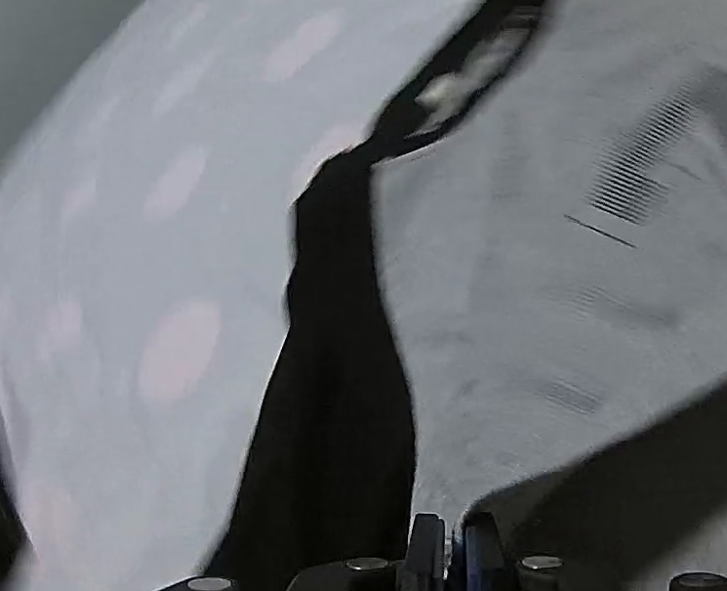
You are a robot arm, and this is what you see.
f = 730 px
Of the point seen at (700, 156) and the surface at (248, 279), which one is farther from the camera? The surface at (248, 279)
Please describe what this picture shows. The picture shows a blurry close view of pale spotted material on the left and a grey surface on the right, separated by a dark area, with dark gripper parts at the bottom edge.
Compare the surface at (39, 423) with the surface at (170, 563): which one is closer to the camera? The surface at (170, 563)
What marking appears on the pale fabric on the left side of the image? Faint pink spots
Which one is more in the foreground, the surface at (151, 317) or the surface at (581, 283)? The surface at (581, 283)
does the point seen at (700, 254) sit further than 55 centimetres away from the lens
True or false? False
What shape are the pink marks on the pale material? Oval
